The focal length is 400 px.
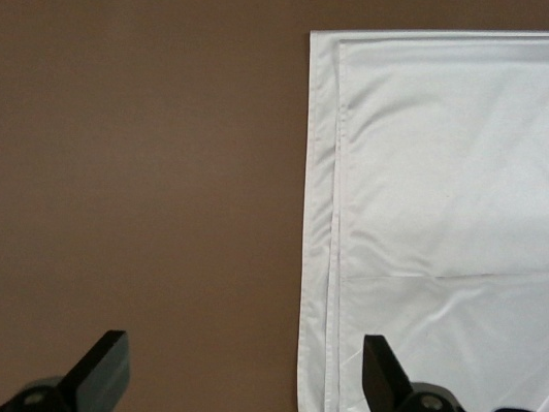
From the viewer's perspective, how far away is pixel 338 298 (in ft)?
2.009

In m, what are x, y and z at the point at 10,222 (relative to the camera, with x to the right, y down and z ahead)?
(-0.422, 0.026, 0.632)

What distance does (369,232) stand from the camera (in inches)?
23.82

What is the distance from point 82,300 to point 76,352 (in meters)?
0.085

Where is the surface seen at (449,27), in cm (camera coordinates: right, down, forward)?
(25.8, -26.4, 58.5)

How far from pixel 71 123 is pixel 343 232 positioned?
17.89 inches

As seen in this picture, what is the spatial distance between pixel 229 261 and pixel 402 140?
320mm

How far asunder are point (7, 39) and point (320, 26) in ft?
1.603

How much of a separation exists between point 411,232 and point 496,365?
241 mm

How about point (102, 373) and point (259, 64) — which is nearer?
point (102, 373)

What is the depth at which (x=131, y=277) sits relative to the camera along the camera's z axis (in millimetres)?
628

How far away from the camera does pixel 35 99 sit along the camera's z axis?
62.0cm

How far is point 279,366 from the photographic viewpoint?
0.624 metres

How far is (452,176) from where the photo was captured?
595mm

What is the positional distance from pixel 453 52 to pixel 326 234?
0.329m

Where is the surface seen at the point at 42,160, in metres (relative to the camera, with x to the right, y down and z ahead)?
(-0.366, -0.072, 0.624)

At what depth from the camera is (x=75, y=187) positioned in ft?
2.049

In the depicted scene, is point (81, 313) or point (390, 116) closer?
point (390, 116)

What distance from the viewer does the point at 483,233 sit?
59.8 cm

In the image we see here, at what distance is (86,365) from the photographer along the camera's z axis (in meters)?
0.123
